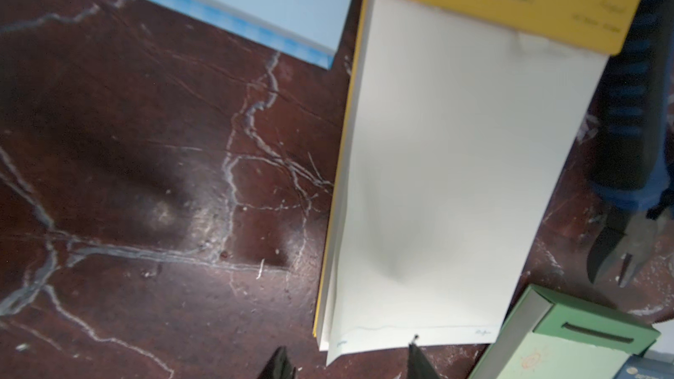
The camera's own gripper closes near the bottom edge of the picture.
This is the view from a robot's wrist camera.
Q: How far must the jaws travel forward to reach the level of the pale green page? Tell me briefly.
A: Roughly 44 millimetres.
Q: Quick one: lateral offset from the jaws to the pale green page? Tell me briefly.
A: Estimate: 122 millimetres right.
